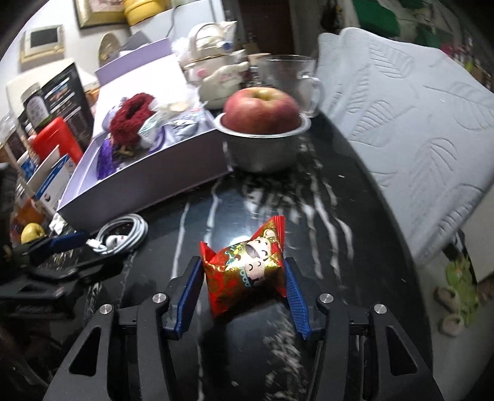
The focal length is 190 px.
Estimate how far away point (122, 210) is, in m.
0.19
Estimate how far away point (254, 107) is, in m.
0.15
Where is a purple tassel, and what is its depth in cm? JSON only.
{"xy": [105, 167], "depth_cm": 25.5}
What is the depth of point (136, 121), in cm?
23.8
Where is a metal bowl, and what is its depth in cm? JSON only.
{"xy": [254, 153], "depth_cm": 17.2}
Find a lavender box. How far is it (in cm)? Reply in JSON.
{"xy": [90, 202], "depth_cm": 16.3}
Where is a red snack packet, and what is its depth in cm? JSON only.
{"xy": [242, 266], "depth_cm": 10.6}
